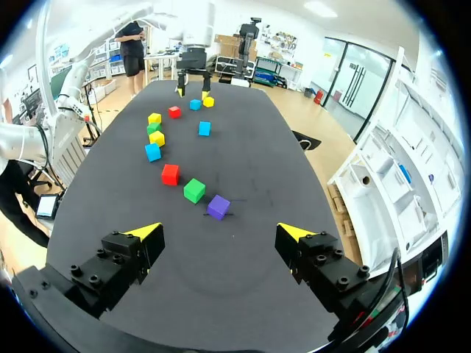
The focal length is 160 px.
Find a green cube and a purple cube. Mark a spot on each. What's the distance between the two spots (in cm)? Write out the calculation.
Green cube: pixel (193, 190), depth ≈ 27.7 cm
Purple cube: pixel (218, 207), depth ≈ 26.3 cm
Gap across the image ≈ 5.2 cm
Depth gap = 27.7 − 26.3 = 1.4 cm
Straight-line distance = √(gap across the image² + depth gap²) = √(5.2² + 1.4²) = 5.4 cm
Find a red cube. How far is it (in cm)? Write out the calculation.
Pixel: (171, 173)
Opposite edges: (168, 185), (172, 164)
Size in the image = √((172 − 168)² + (185 − 164)²) = 21 px
Physical size ≈ 4.2 cm
Distance = focal length × physical size / size in the image = 160 × 4.2 / 21 = 32.0 cm
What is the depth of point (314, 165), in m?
1.674
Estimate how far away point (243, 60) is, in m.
2.020
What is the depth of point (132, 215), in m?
0.251
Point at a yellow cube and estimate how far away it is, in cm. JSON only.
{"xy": [156, 137], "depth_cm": 36.2}
